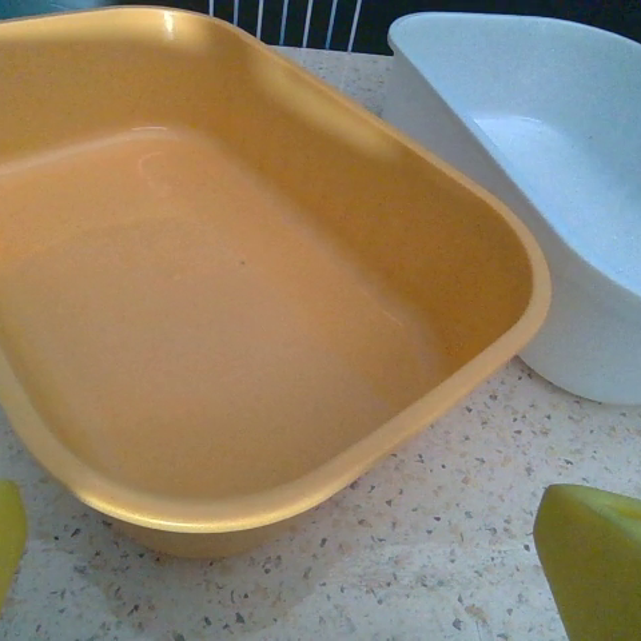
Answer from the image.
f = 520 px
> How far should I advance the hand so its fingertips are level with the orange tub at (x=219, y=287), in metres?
about 0.137 metres
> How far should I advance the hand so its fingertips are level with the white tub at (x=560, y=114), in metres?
about 0.299 metres
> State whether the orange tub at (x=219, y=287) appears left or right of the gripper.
left
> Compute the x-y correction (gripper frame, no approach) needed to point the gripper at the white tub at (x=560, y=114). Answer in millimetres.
right: 183 millimetres and up: 39 millimetres
